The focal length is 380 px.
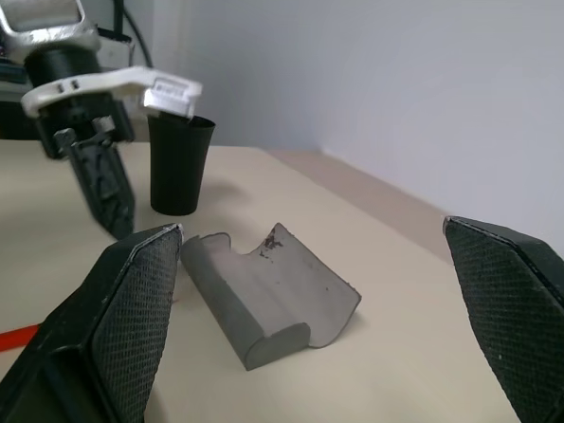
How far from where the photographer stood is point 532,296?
0.218 ft

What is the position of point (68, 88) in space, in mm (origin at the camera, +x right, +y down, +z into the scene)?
(-140, -81, 245)

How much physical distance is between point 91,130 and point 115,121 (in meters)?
0.017

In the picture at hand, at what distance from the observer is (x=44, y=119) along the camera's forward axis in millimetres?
249

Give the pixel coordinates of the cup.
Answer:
(179, 163)

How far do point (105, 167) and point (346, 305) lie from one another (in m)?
0.216

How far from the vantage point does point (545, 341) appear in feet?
0.209

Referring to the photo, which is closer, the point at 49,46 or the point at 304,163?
the point at 49,46

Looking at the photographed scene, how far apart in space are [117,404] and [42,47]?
0.263 meters

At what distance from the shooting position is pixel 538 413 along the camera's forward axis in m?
0.065

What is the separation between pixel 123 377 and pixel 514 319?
0.073 m

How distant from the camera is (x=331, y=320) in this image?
32.3cm

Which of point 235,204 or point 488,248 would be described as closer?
point 488,248

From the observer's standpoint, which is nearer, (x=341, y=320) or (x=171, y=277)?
(x=171, y=277)

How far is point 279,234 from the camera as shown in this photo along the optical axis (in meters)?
0.409

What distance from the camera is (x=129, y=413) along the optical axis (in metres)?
0.067

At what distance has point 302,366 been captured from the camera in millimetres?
279

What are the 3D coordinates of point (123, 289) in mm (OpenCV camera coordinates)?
(-28, 14, 66)
